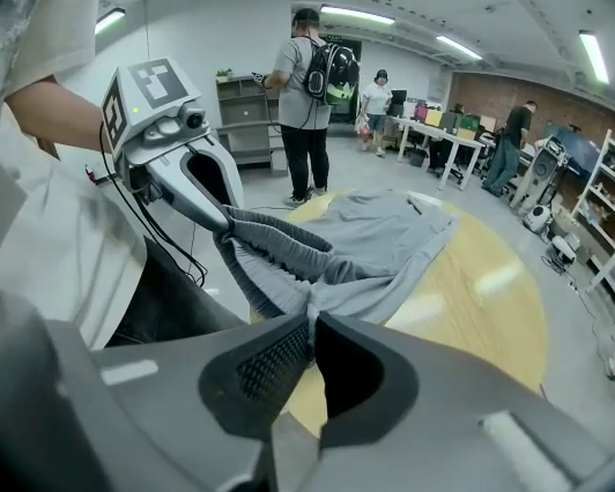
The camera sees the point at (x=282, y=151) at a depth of 6.7 feet.
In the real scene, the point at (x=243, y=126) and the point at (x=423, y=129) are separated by 8.4 feet, point to point.
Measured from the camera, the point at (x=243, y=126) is 5.8 feet away.
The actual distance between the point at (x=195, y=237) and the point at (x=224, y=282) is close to 2.1 feet.
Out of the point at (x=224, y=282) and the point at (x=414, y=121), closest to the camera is the point at (x=224, y=282).
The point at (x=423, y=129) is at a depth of 6.6 feet.
